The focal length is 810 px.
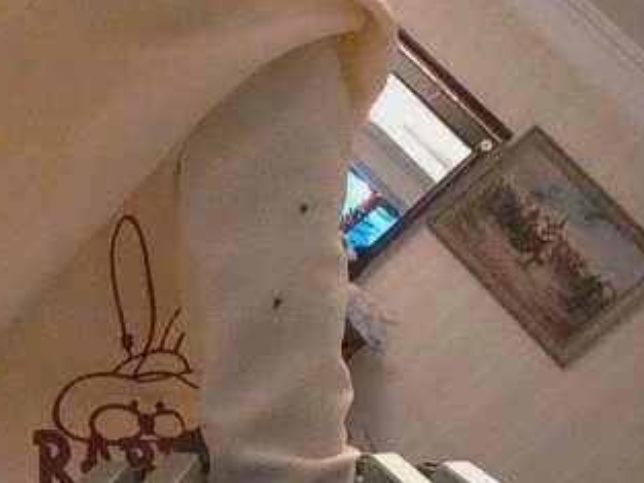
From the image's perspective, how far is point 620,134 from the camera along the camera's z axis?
3.54 meters

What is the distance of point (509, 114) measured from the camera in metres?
3.58

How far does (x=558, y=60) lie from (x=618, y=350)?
4.101 feet

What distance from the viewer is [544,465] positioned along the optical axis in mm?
3426

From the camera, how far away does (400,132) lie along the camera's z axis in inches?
140.26

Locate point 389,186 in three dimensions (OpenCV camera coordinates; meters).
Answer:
(0.283, -0.238, 3.546)

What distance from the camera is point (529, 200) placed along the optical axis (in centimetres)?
353.4

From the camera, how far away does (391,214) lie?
139.17 inches

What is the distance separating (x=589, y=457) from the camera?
341.6 cm

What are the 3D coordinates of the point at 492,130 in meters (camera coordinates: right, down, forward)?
(0.711, -0.469, 3.524)

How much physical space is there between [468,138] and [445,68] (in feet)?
1.11

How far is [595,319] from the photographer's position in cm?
346.7

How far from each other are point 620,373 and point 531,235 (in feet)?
2.19

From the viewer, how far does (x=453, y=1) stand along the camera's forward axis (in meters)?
3.65

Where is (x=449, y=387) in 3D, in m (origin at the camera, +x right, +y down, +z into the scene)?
(0.532, 0.623, 3.484)

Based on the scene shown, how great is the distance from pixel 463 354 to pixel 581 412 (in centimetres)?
52.1
